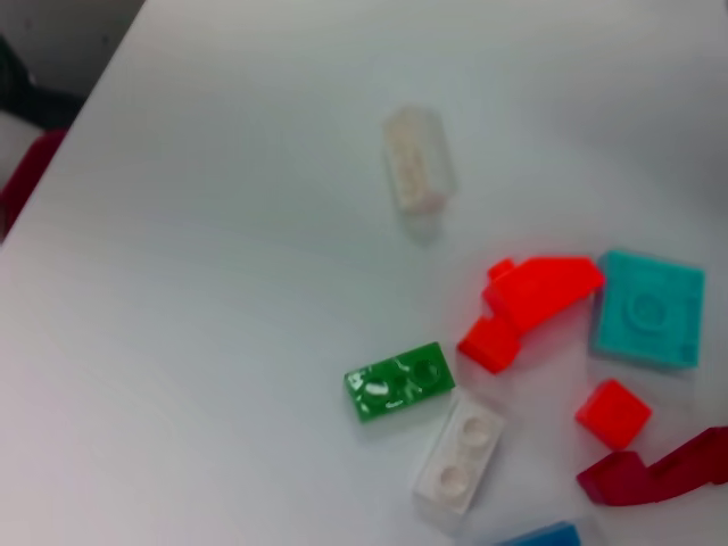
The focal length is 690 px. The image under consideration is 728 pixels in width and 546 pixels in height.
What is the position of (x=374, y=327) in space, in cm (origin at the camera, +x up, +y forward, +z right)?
(-1.6, 21.9, 0.1)

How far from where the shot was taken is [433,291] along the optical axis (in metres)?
0.224

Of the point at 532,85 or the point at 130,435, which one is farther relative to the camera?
the point at 532,85

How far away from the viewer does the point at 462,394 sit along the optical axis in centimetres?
21.5

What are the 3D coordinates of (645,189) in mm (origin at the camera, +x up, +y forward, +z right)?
(30, 237, 94)

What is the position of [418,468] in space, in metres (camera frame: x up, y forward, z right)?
(-0.058, 0.209, 0.014)

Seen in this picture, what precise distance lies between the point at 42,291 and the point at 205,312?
0.050 metres

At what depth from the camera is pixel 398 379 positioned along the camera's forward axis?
0.208 metres

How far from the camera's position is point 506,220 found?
231 millimetres

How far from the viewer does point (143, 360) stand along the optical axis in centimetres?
21.3

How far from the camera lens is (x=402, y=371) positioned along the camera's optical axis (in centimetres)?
20.9

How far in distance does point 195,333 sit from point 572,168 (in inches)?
5.41

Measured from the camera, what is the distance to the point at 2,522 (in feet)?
0.651

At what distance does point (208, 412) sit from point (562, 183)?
0.453ft

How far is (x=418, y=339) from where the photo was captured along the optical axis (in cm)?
21.9

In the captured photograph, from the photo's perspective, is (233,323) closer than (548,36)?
Yes

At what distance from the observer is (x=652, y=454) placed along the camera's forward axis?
0.214m

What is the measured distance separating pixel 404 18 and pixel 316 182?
7.0 centimetres

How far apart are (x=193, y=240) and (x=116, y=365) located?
4.5cm

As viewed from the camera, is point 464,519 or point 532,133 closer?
point 464,519
